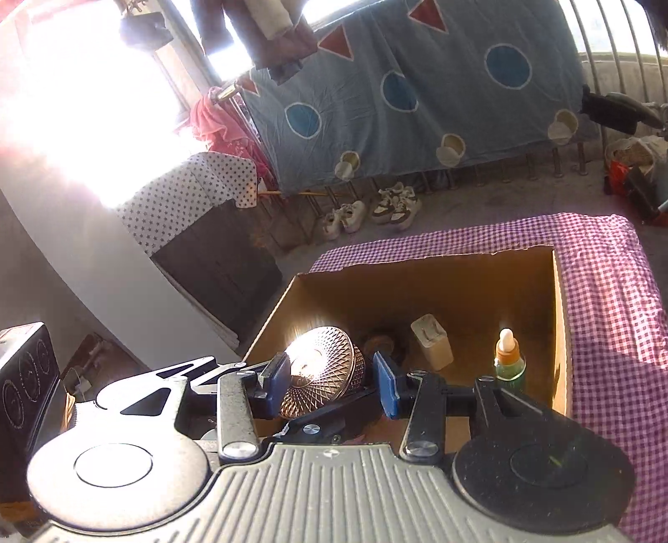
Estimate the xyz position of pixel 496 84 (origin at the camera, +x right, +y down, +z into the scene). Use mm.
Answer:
(661, -806, 931)

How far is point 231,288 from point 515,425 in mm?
1269

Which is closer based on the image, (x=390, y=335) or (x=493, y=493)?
(x=493, y=493)

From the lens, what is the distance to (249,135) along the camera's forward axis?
1599 mm

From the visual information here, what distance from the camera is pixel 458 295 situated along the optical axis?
11.28 inches

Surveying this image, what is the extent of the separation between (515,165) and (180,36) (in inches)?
83.91

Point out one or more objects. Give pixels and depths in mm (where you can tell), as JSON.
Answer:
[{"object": "beige block", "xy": [432, 342], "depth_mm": 284}, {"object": "jar", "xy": [321, 371], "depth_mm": 136}, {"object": "box", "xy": [560, 334]}, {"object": "dropper bottle", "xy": [509, 359], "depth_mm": 206}]

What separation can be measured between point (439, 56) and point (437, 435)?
4.473 ft

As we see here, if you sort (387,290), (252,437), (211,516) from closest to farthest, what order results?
1. (211,516)
2. (252,437)
3. (387,290)

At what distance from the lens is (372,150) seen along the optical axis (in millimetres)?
1393

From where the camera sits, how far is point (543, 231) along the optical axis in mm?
353

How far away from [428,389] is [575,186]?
1454 mm

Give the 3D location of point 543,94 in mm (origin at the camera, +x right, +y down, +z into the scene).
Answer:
(849, -764, 852)

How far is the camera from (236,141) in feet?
5.18

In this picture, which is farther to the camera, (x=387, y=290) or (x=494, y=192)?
(x=494, y=192)

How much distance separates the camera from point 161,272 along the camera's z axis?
94.3 centimetres

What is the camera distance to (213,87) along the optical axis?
4.879ft

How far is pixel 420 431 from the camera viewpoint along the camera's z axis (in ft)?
0.21
